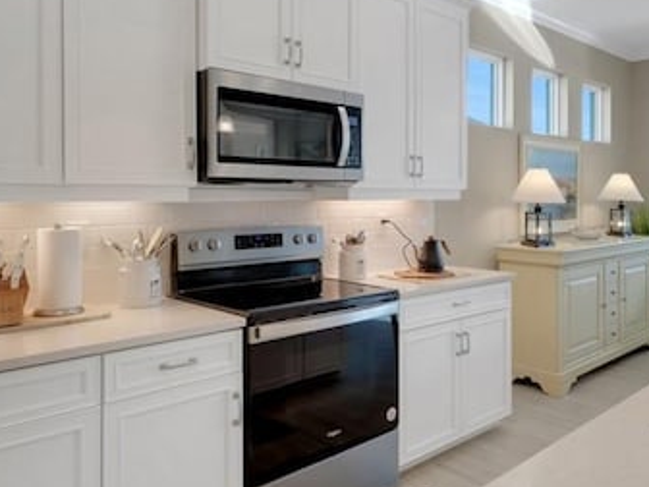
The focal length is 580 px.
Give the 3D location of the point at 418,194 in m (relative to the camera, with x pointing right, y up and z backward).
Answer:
(0.52, 0.27, -3.11)

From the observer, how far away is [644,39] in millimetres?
4836

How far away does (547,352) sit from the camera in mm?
3733

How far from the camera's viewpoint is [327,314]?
90.2 inches

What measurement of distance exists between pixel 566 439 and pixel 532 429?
2478 mm

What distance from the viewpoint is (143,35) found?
2222 millimetres

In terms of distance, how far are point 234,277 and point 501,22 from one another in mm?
2733

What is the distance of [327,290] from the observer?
260 cm

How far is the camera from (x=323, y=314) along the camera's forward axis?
228cm

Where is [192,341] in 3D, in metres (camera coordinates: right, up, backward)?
(-0.42, -0.32, -2.06)

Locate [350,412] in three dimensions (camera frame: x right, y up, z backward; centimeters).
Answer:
(12, -69, -243)

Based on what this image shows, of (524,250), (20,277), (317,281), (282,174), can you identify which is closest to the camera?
(20,277)

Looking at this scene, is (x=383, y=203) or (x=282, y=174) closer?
(x=282, y=174)

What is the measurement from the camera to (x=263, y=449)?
7.24ft

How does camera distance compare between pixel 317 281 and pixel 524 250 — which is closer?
pixel 317 281

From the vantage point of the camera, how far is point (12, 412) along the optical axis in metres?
1.78

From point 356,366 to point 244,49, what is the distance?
52.9 inches

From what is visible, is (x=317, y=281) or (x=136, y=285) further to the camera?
(x=317, y=281)

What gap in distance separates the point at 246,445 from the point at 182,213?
3.30 feet

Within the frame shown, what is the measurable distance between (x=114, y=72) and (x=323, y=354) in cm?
125

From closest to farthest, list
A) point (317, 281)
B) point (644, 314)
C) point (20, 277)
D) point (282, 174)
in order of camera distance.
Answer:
point (20, 277)
point (282, 174)
point (317, 281)
point (644, 314)

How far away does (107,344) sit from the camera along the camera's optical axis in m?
1.89

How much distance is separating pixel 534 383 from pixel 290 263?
2.12 m
